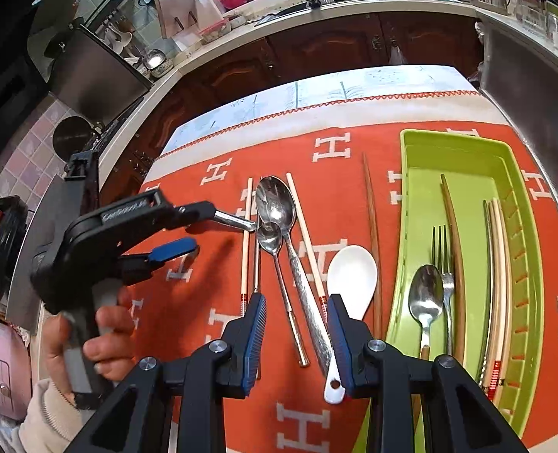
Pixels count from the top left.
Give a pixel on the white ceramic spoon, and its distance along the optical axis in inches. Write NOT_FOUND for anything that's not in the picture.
<351, 276>, 7.0 inches
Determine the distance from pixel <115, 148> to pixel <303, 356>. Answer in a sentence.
The distance is about 24.3 inches.
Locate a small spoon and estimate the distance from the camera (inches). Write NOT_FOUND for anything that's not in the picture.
<270, 238>, 9.1 inches
